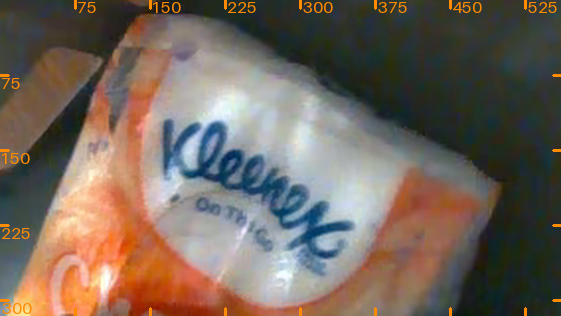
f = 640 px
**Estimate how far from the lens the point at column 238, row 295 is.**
Depth: 0.084 m.

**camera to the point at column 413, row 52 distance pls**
I'd say 0.102 m.

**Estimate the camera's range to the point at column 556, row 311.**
Its depth is about 0.098 m.

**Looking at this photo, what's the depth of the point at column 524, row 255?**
It's 0.099 m away.

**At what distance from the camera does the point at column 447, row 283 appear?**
Approximately 0.085 m.

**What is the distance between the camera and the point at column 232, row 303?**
I'd say 0.084 m.

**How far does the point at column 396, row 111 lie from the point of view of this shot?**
0.103 m or so.

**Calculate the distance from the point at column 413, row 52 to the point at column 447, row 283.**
Straight line: 0.037 m.

